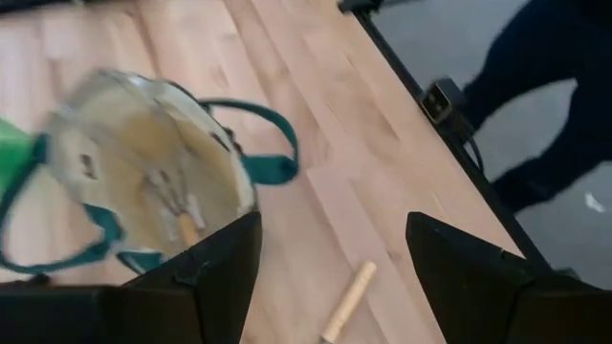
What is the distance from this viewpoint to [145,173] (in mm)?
372

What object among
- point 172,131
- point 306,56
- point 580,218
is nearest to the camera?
point 172,131

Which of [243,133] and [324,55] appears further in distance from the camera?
[324,55]

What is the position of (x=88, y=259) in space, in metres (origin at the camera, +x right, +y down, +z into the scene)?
(-0.156, 0.060, 0.217)

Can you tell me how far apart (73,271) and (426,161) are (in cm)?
44.0

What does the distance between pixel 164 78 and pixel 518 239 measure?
52.2cm

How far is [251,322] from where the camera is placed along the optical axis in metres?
0.323

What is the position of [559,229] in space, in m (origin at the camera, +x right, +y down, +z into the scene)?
(0.957, 0.209, 1.166)

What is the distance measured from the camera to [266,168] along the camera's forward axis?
0.240 meters

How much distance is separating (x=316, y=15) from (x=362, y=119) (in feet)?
0.717

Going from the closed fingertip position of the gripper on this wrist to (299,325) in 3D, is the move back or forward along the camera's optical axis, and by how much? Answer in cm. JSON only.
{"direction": "forward", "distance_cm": 21.4}

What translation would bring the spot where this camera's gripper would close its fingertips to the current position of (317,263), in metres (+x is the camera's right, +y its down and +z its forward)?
(0.001, 0.081, 0.241)

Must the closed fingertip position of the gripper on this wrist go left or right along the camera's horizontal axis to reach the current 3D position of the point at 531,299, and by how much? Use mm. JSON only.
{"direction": "right", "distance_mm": 29}

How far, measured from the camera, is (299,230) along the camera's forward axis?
0.365 metres

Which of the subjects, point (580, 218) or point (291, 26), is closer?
point (291, 26)

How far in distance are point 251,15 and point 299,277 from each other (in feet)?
1.391

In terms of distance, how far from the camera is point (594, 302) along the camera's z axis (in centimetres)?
4.3

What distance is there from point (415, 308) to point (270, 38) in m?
0.434

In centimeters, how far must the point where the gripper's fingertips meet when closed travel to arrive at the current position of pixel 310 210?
26.8

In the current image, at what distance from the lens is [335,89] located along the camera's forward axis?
457 millimetres

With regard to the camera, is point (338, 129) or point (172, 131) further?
point (338, 129)

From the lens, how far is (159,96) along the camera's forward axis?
28.0 cm

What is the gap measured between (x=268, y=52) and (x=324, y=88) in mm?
110

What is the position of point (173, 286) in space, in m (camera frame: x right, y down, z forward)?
(-0.026, 0.022, 0.060)

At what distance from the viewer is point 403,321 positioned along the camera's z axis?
33.0 cm

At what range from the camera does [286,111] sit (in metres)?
0.436

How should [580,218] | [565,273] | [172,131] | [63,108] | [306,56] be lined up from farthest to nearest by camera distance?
[580,218]
[306,56]
[565,273]
[172,131]
[63,108]
